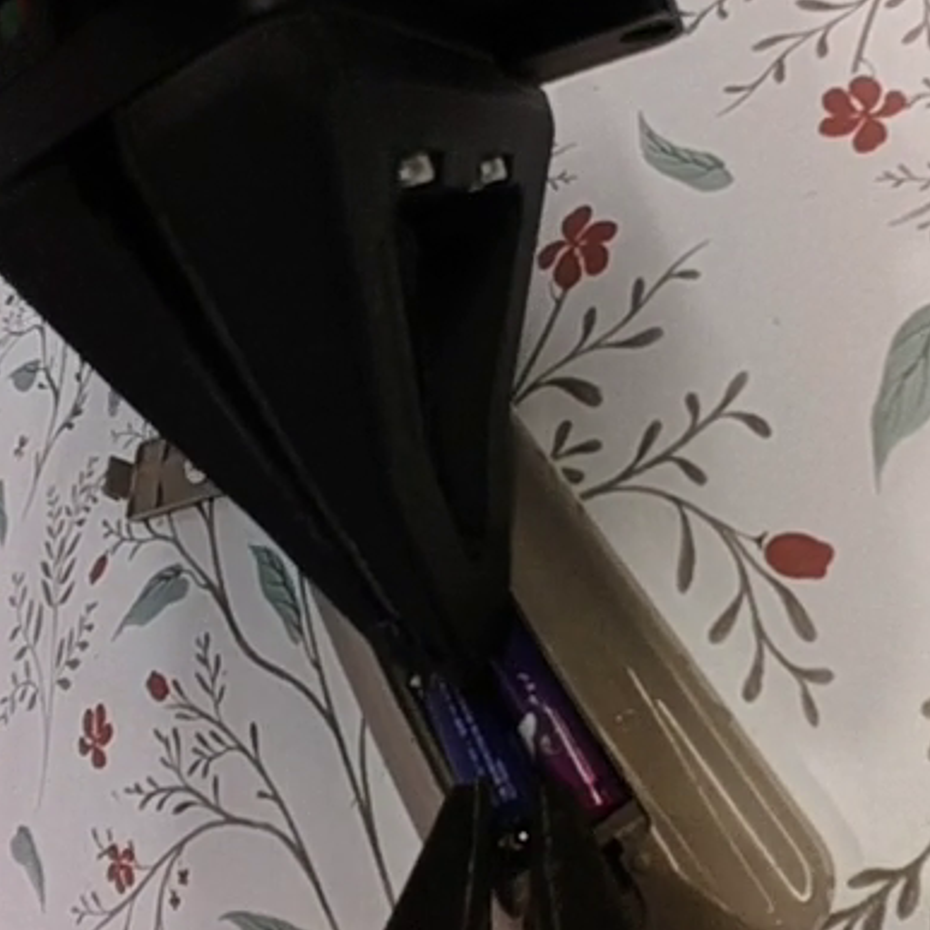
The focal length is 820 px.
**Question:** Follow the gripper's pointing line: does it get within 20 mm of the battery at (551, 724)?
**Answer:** Yes

